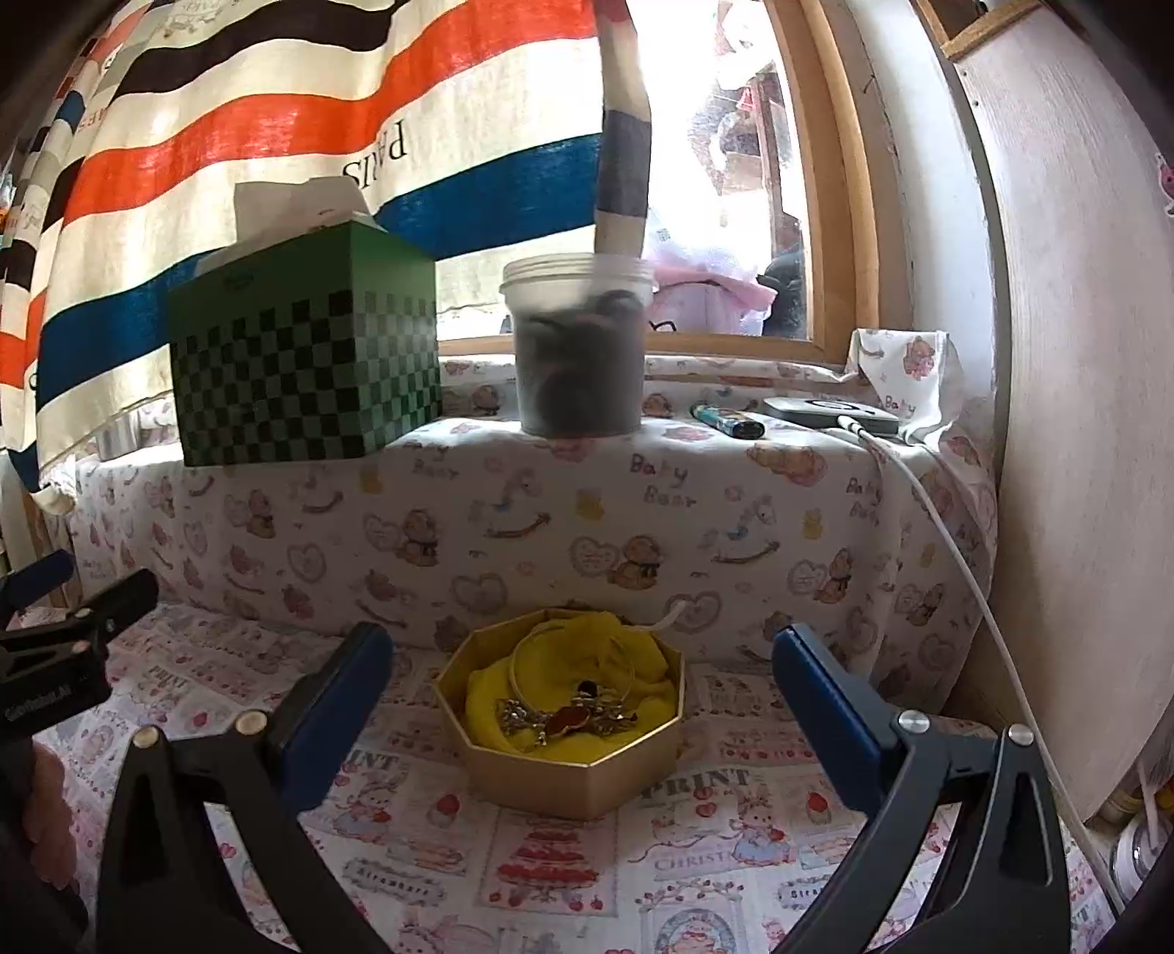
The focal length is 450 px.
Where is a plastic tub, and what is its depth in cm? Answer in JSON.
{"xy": [577, 310], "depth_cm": 23.1}
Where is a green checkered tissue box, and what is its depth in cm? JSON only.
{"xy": [303, 349], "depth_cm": 20.2}
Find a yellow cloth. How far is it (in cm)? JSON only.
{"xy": [593, 647], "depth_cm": 24.9}
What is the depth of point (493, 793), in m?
0.165
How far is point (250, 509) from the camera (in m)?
0.259
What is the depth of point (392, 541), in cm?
26.0
